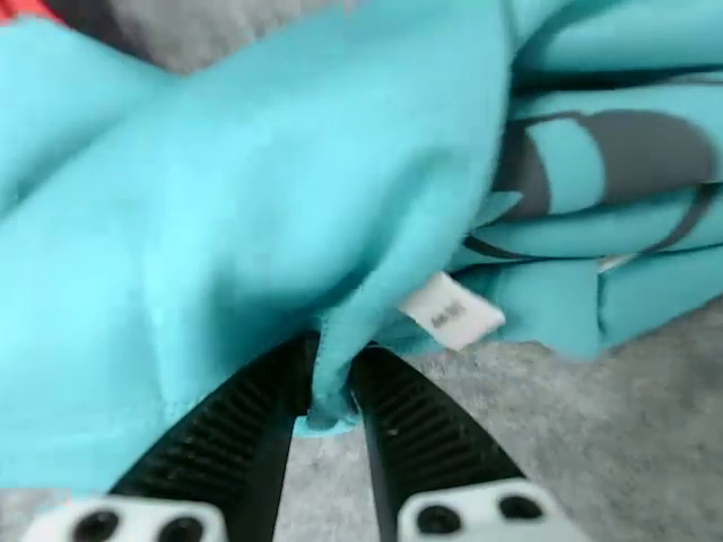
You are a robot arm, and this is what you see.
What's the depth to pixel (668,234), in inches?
About 4.6 inches

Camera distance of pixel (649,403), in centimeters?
About 13.8 centimeters

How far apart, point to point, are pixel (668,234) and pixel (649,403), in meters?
About 0.049 meters

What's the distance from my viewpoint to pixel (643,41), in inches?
About 4.1 inches

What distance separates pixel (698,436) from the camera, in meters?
About 0.138 meters

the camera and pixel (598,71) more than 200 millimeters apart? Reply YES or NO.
NO

